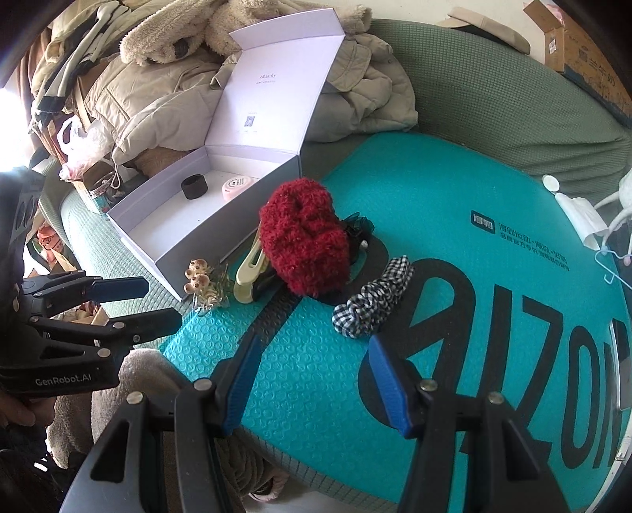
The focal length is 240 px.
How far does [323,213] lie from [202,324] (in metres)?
0.146

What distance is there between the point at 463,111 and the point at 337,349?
2.054 feet

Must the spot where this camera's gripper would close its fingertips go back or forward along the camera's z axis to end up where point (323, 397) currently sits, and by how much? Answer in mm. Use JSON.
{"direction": "forward", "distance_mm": 30}

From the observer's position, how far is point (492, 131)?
404 mm

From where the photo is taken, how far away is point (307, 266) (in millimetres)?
171

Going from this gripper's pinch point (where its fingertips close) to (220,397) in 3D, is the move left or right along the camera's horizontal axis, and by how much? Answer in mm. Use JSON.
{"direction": "left", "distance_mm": 32}

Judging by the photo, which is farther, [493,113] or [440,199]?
[493,113]

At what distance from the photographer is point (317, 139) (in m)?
0.444

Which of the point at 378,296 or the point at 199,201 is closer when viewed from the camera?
the point at 378,296

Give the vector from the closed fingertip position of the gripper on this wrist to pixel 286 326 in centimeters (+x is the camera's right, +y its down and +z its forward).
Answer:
(-2.4, 0.8, 7.0)

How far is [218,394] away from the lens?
7.0 cm

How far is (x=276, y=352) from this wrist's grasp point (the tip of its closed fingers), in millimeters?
68

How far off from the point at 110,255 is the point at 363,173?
0.430m

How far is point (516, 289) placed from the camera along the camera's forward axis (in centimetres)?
19.9

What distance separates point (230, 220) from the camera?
243 millimetres

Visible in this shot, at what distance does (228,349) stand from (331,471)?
12.6 centimetres

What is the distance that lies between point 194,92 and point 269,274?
38.4 centimetres

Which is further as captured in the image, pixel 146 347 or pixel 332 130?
pixel 332 130

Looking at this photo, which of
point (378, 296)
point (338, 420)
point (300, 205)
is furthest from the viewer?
point (300, 205)

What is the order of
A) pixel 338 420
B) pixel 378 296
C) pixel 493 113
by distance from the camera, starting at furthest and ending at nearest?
pixel 493 113 → pixel 378 296 → pixel 338 420

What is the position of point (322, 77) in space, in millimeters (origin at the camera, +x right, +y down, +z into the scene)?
(11, -271, 256)

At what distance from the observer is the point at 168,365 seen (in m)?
0.181

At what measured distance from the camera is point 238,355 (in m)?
0.093

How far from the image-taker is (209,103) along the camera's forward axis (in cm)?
33.7

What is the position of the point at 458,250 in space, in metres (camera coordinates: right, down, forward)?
(0.164, -0.026, 0.240)

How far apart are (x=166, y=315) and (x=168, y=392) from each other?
8.5 centimetres

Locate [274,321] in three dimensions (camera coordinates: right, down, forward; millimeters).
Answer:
(-34, 42, 202)
